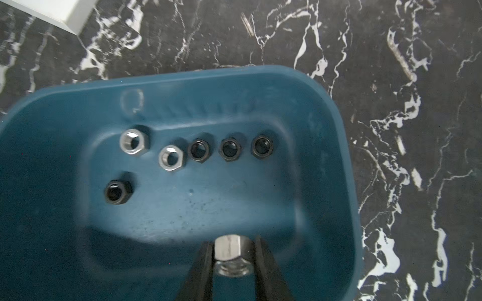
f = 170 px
> In this photo, which edge of the small dark hex nut at 118,192 faces toward the silver nut at 233,247: right or left?
1. left
2. right
2
> After turning the image a quarter turn clockwise, would the silver nut at 233,247 sit above or below the small dark hex nut at 118,192?
1. above
2. below
2
